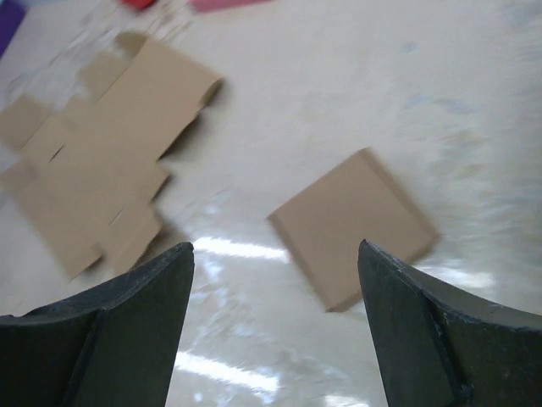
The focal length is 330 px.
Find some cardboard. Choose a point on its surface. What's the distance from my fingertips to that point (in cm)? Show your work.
Where the fingertips would meet: pixel (274, 248), depth ≈ 14.9 cm
Cardboard: pixel (356, 203), depth ≈ 28.6 cm
Forward = object depth - fingertip depth = 28.6 - 14.9 = 13.7 cm
Right of the fingertips ≈ 6.9 cm
Down from the fingertips ≈ -2.3 cm
Distance = √(forward² + right² + down²) = √(13.7² + 6.9² + (-2.3)²) = 15.5 cm
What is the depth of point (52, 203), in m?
0.489
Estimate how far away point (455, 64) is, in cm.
35.6
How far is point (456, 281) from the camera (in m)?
0.301
